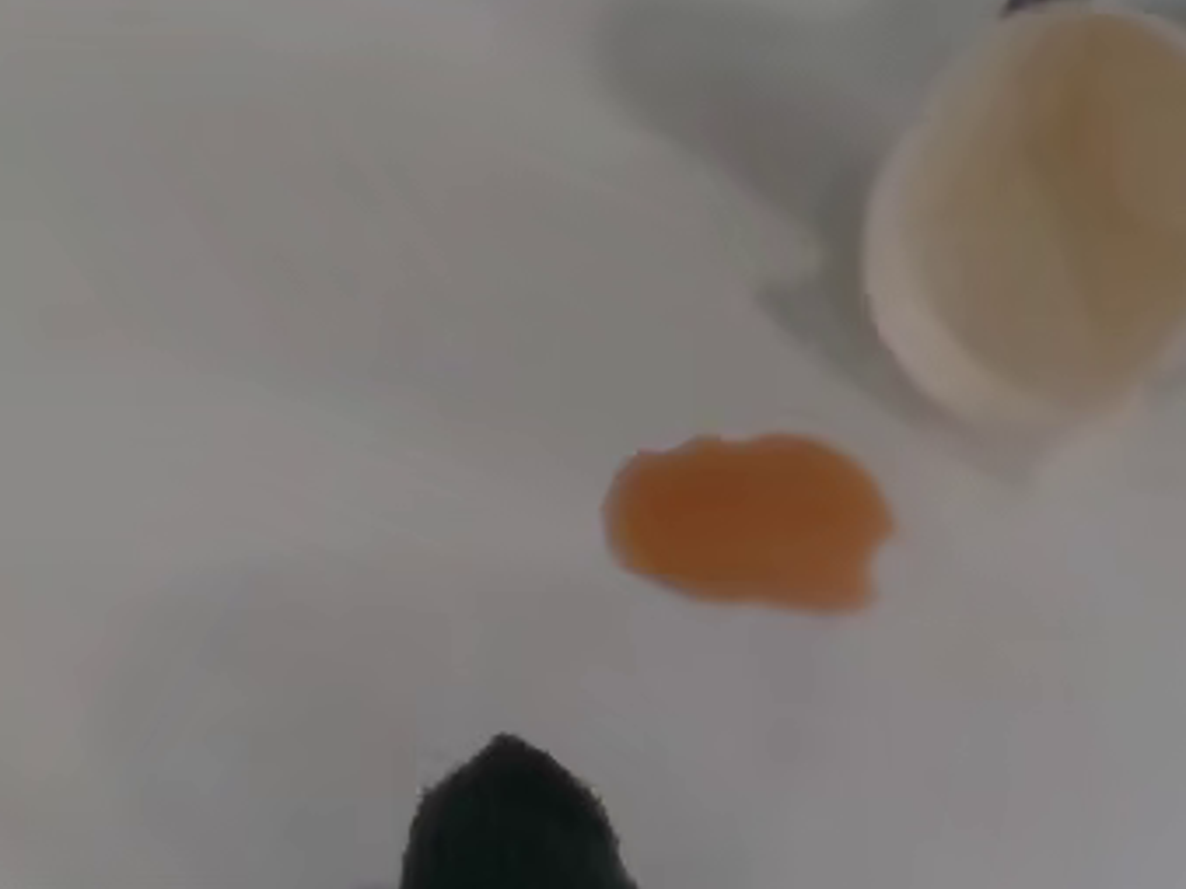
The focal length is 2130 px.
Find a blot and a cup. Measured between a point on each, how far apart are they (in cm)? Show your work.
Blot: at (743, 516), depth ≈ 34.9 cm
Cup: at (1058, 211), depth ≈ 38.8 cm
Offset across the image ≈ 7.5 cm
Depth offset = 38.8 − 34.9 = 3.9 cm
Distance = √(offset across the image² + depth offset²) = √(7.5² + 3.9²) = 8.5 cm
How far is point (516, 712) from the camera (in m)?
0.31
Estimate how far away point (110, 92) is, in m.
0.38
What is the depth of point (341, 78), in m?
0.40
